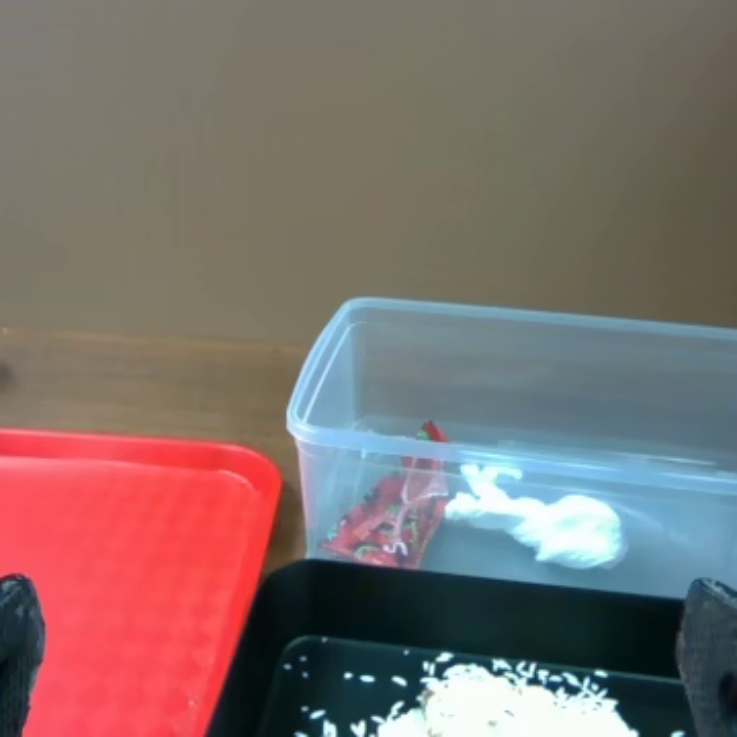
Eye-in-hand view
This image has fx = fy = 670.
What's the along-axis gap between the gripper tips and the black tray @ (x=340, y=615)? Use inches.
Still 6.6 inches.
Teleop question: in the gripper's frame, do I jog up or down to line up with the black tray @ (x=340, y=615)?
Move down.
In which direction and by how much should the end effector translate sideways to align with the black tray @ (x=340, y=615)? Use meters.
Estimate: 0.010 meters left.
